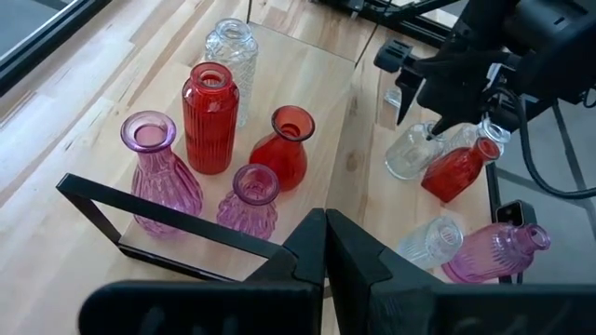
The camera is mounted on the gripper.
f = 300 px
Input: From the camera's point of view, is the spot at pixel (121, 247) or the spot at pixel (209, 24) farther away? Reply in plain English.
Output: Between the spot at pixel (209, 24) and the spot at pixel (121, 247), the one lying at greater depth is the spot at pixel (209, 24).
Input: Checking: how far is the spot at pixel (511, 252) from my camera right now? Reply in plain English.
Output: The distance between the camera and the spot at pixel (511, 252) comes out to 34.2 cm.
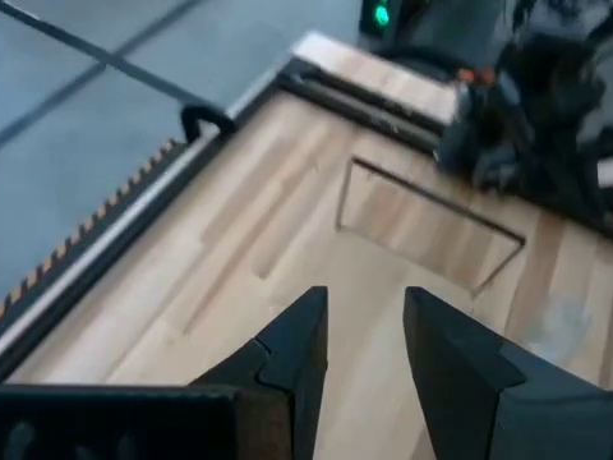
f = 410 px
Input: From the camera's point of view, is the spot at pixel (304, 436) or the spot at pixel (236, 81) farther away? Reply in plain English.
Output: Between the spot at pixel (236, 81) and the spot at pixel (304, 436), the one lying at greater depth is the spot at pixel (236, 81).
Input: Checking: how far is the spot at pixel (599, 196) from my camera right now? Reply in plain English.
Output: The distance between the camera and the spot at pixel (599, 196) comes out to 41.9 cm.
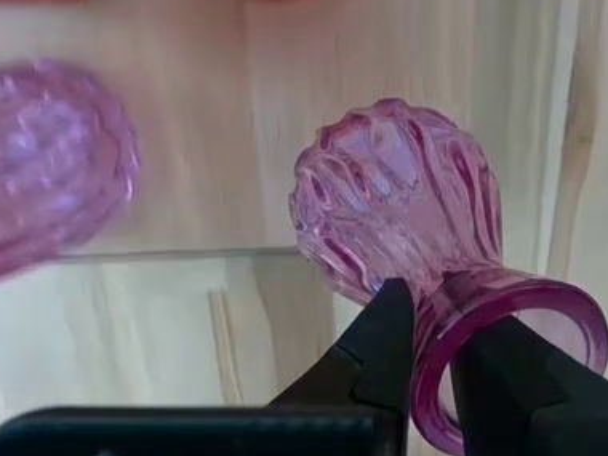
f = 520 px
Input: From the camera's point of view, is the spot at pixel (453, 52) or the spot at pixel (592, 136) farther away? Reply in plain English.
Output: Between the spot at pixel (592, 136) and the spot at pixel (453, 52), the one lying at greater depth is the spot at pixel (592, 136).
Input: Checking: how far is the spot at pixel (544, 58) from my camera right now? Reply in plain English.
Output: The distance between the camera and the spot at pixel (544, 58) comes out to 23.2 cm.
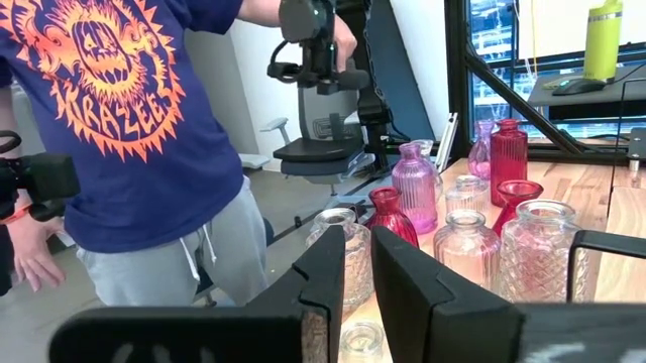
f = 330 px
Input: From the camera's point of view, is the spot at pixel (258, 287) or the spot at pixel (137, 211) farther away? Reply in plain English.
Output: Between the spot at pixel (137, 211) and the spot at pixel (258, 287), the one lying at greater depth is the spot at pixel (258, 287).
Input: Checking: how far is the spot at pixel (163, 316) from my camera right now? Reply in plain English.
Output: The distance between the camera and the spot at pixel (163, 316) comes out to 3.5 cm.
